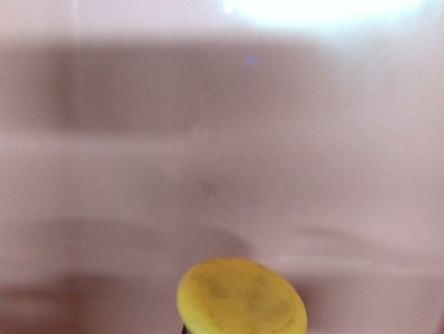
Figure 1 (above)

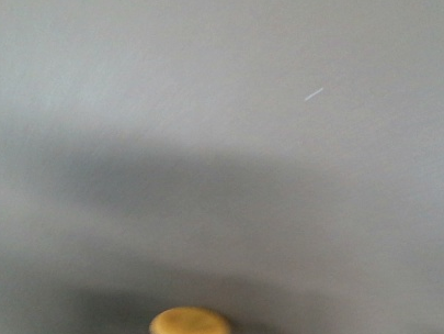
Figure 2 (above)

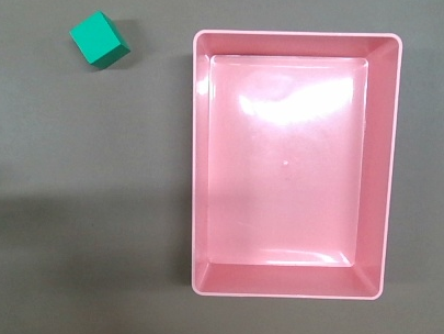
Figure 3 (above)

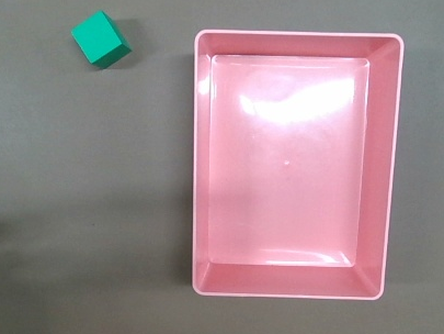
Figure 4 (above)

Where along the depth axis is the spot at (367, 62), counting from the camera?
approximately 58.5 cm
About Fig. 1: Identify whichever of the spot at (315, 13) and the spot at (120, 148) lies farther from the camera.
the spot at (120, 148)
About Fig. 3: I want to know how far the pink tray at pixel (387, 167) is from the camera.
approximately 50.4 cm
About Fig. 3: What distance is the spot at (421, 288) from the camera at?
approximately 61.0 cm
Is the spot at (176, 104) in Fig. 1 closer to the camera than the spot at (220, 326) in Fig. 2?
yes
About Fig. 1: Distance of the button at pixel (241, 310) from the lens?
approximately 12.1 cm
